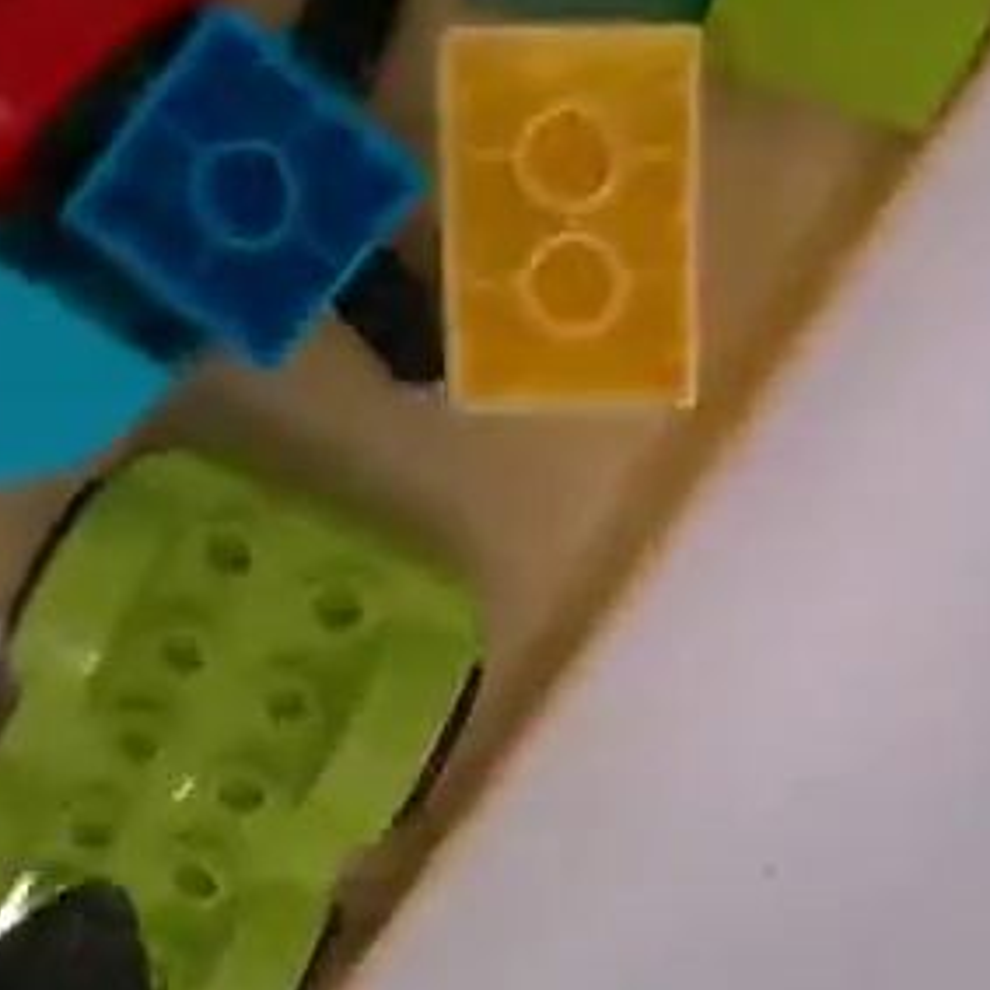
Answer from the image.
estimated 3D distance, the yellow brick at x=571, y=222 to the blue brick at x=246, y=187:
1.6 in
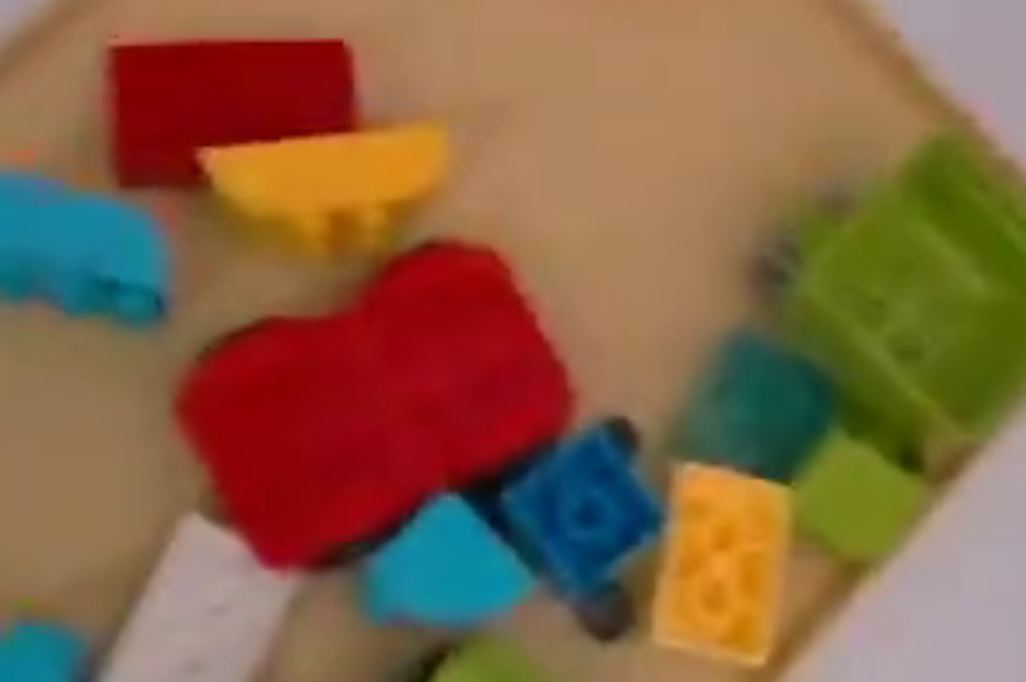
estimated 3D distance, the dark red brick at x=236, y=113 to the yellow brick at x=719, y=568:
6.8 in
